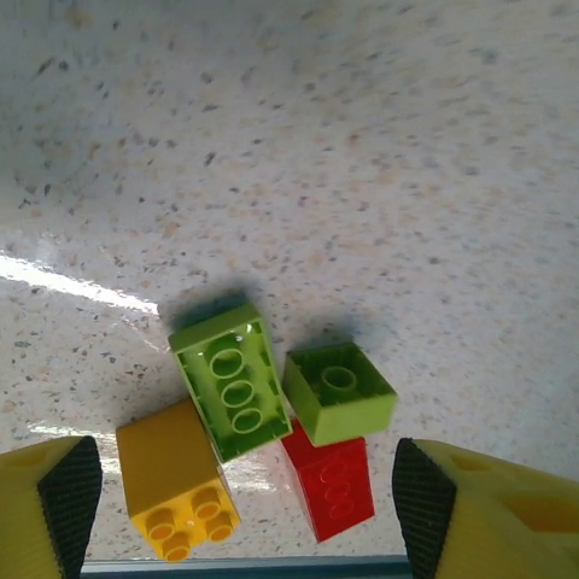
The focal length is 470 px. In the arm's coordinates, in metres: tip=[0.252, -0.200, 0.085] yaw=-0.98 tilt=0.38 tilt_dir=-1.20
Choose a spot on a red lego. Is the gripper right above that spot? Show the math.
Red lego: at (332, 473)
Spot straight below the gripper: (163, 281)
Error right in the picture ≈ 0.059 m
Error up in the picture ≈ -0.096 m
Picture right, in the arm's axes = (cos(yaw), sin(yaw)) = (cos(-0.98), sin(-0.98)) = (0.557, -0.830)
Picture up, in the arm's axes = (-sin(yaw), cos(yaw)) = (0.830, 0.557)
Move = error right × picture right + error up × picture up = 0.059 × (0.557, -0.830) + (-0.096) × (0.830, 0.557) = (-0.047, -0.102) m
Target = tip + move = (0.252, -0.200) + (-0.047, -0.102) = (0.205, -0.302) m
Length of the move = √((-0.047)² + (-0.102)²) = 0.112 m
Lined up (within 0.02 m)? 0.112 ≥ 0.02, so no
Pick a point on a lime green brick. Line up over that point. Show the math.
Lime green brick: at (340, 397)
Spot straight below the gripper: (163, 281)
Error right in the picture ≈ 0.054 m
Error up in the picture ≈ -0.045 m
Picture right, in the arm's axes = (cos(yaw), sin(yaw)) = (cos(-0.98), sin(-0.98)) = (0.557, -0.830)
Picture up, in the arm's axes = (-sin(yaw), cos(yaw)) = (0.830, 0.557)
Move = error right × picture right + error up × picture up = 0.054 × (0.557, -0.830) + (-0.045) × (0.830, 0.557) = (-0.007, -0.070) m
Target = tip + move = (0.252, -0.200) + (-0.007, -0.070) = (0.245, -0.270) m
Length of the move = √((-0.007)² + (-0.070)²) = 0.070 m
Lined up to begin with (within 0.02 m)? 0.070 ≥ 0.02, so no
